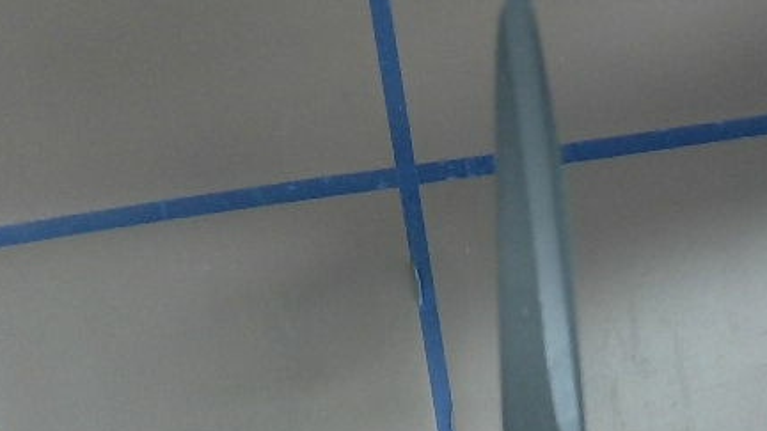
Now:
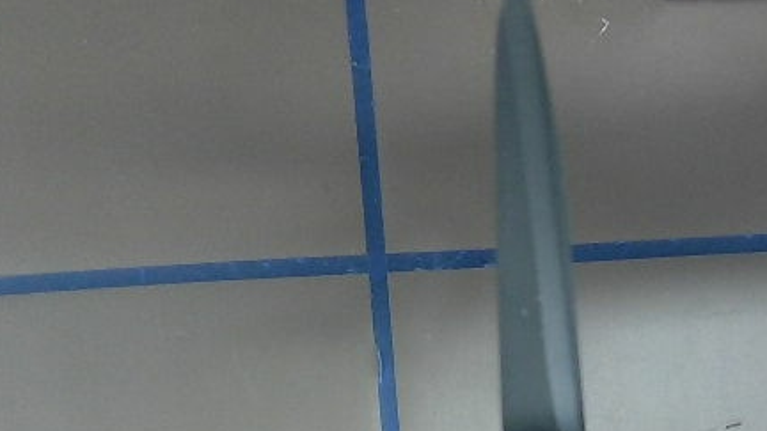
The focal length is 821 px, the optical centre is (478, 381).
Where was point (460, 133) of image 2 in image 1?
[483, 29]
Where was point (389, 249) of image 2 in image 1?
[418, 159]
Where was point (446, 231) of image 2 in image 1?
[477, 135]
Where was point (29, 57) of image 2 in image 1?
out of view
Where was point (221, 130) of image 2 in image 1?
[232, 48]
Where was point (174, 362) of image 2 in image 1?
[204, 300]
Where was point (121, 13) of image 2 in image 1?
out of view
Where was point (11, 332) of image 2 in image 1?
[32, 282]
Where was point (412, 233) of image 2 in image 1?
[442, 138]
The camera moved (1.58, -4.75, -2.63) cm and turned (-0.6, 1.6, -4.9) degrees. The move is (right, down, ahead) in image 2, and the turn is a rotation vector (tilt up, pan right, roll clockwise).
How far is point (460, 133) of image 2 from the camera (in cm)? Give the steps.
Match in image 1: (483, 29)
Lens distortion: small
Without the rotation = (483, 29) rotated by (0.6, -1.6, 4.9) degrees = (491, 20)
Parallax in y = 20 - 133 = -113 px
Pixels from centre = 20 - 381 = -361 px
Depth = (focal length * move down - pixels from centre * move ahead) / parallax = (821 * (-4.75) - (-361) * (-2.63)) / (-113) = (-3899.75 - 949.43) / (-113) = -4849.18 / (-113) = 42.9 cm
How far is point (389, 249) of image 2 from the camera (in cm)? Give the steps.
Match in image 1: (418, 159)
Lens distortion: small
Without the rotation = (418, 159) rotated by (0.6, -1.6, 4.9) degrees = (414, 144)
Parallax in y = 144 - 249 = -105 px
Pixels from centre = 144 - 381 = -237 px
Depth = (focal length * move down - pixels from centre * move ahead) / parallax = (821 * (-4.75) - (-237) * (-2.63)) / (-105) = (-3899.75 - 623.31) / (-105) = -4523.06 / (-105) = 43.1 cm
